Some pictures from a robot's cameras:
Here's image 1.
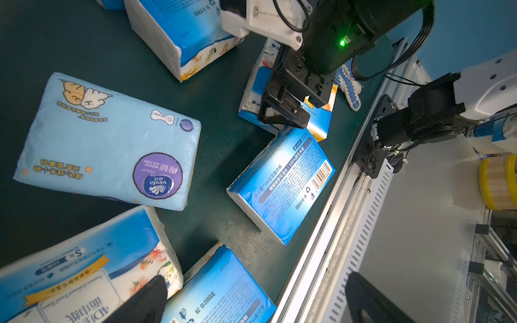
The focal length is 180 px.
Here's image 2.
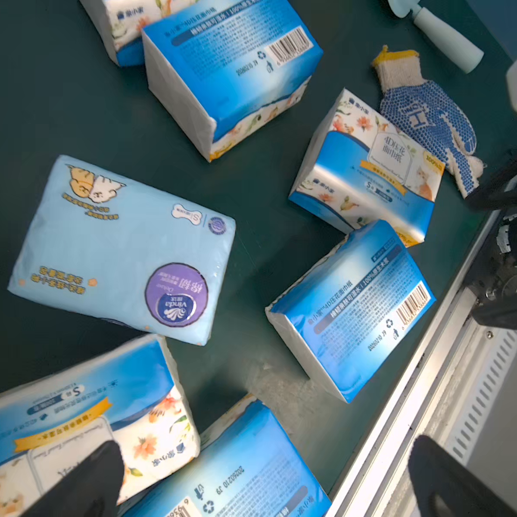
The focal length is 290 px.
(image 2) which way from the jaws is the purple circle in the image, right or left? left
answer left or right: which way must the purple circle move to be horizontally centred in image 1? right
